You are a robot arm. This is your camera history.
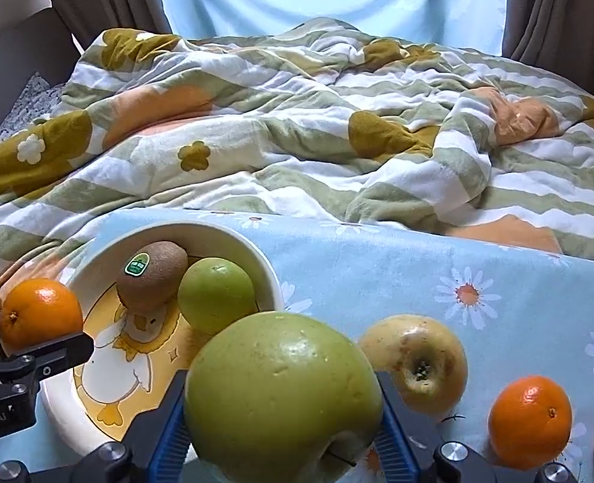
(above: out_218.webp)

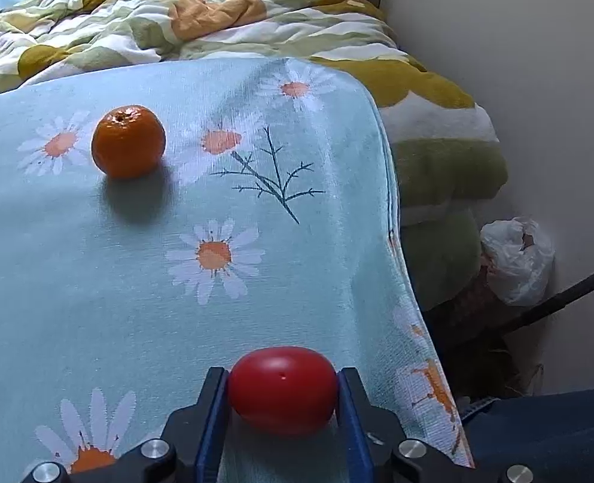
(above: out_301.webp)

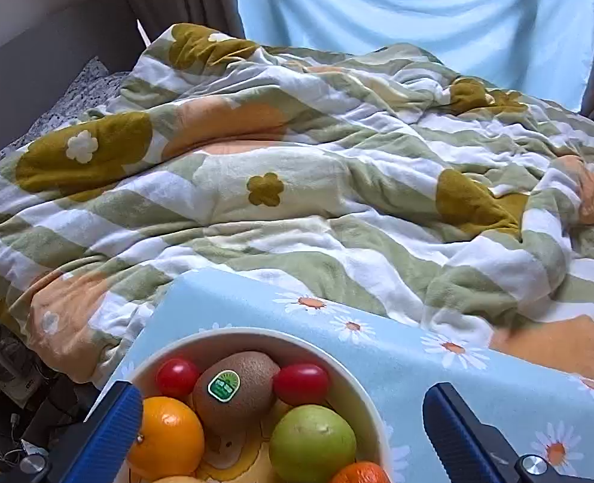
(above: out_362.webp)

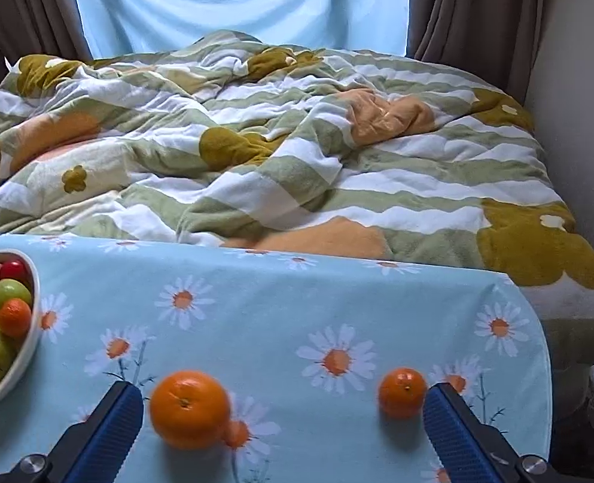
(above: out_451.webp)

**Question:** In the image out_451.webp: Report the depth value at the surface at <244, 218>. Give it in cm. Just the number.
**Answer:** 56.1

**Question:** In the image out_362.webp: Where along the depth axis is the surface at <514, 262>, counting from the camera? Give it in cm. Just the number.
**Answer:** 43.0

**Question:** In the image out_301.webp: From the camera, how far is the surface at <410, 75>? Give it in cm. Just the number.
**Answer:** 41.5

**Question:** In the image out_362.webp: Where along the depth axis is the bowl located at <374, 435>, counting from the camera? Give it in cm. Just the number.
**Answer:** 19.4

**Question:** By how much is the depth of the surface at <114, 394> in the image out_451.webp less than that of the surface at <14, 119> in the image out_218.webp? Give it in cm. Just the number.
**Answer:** 81.4

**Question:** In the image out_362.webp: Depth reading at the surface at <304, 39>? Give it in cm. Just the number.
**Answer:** 129.4

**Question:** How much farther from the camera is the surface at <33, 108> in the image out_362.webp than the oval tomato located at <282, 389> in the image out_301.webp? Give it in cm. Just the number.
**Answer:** 80.8

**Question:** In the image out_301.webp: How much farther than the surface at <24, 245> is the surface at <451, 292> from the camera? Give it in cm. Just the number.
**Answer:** 42.1

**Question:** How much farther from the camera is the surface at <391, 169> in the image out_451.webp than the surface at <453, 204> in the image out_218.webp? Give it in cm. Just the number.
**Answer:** 19.9

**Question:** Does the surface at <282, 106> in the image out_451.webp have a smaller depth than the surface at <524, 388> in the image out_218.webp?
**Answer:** No

